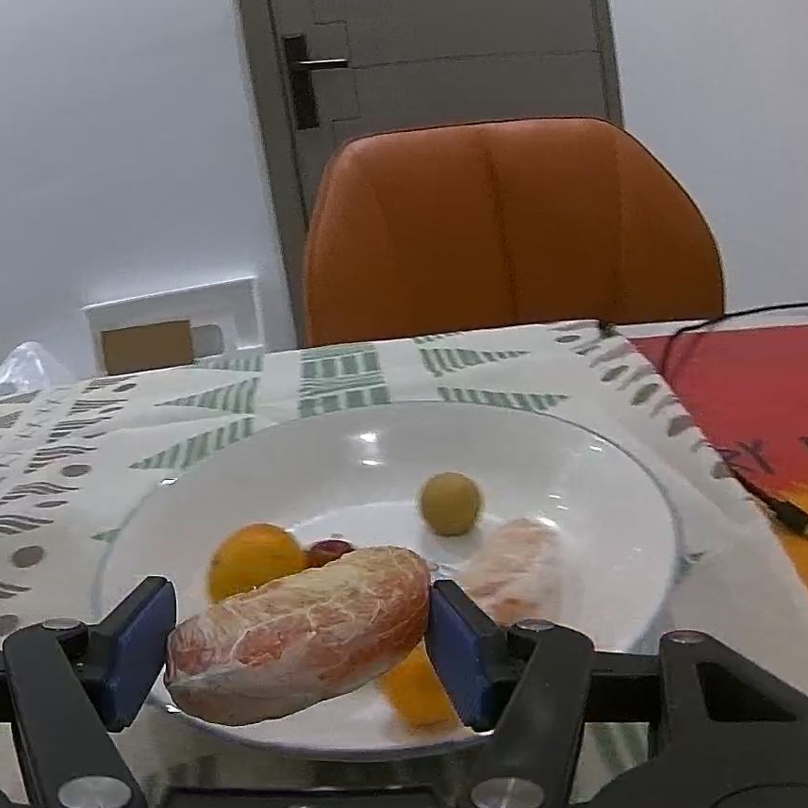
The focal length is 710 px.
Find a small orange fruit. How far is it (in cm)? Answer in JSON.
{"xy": [254, 556], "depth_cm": 23.8}
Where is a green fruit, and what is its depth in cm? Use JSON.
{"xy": [448, 501], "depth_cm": 28.0}
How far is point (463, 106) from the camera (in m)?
1.52
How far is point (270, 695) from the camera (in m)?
0.12
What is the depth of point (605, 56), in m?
1.43
